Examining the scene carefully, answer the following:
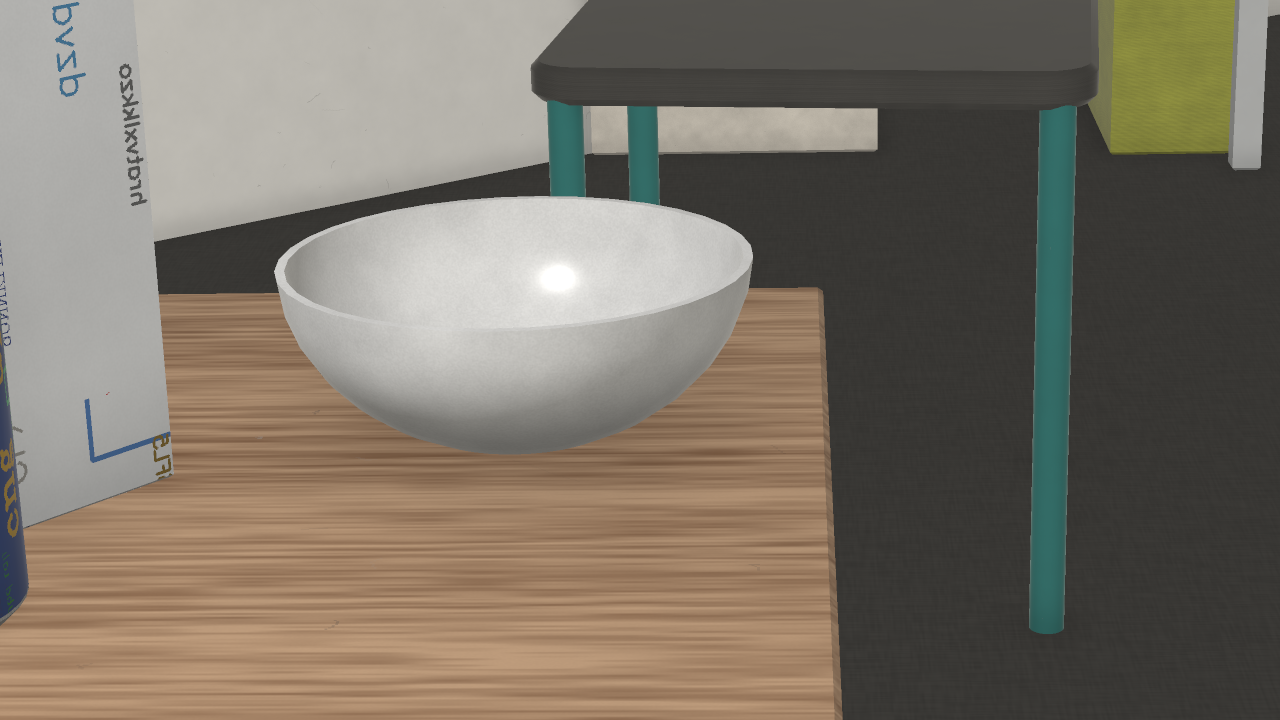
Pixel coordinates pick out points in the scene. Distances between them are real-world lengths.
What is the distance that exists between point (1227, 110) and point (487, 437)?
295.3 cm

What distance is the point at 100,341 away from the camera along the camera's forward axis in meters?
0.790

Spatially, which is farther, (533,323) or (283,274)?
(533,323)

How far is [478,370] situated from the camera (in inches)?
30.77

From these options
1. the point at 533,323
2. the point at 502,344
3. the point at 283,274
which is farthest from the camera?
the point at 533,323

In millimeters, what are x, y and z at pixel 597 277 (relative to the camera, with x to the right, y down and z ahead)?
(-14, -27, 908)

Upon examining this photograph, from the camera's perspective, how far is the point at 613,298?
2.963ft

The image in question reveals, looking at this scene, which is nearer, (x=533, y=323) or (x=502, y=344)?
(x=502, y=344)

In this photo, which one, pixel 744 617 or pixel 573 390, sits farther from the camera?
pixel 573 390

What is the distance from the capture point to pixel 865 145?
3695mm

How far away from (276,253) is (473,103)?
0.422 m

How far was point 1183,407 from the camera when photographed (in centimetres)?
269.8

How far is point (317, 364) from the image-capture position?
0.820 m

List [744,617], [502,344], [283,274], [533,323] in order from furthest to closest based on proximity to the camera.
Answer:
[533,323] → [283,274] → [502,344] → [744,617]

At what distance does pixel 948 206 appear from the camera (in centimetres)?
342.7

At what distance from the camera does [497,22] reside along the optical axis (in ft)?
11.777

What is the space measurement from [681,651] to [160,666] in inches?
5.19

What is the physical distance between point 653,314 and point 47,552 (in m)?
0.184

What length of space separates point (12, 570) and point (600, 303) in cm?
25.3

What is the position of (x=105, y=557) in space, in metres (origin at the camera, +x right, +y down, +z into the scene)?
(-0.149, 0.055, 0.762)

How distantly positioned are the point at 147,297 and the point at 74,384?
0.112ft

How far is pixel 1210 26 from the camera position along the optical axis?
358.6 centimetres

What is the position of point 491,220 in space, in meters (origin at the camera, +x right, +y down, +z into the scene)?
(-0.049, -0.046, 0.912)
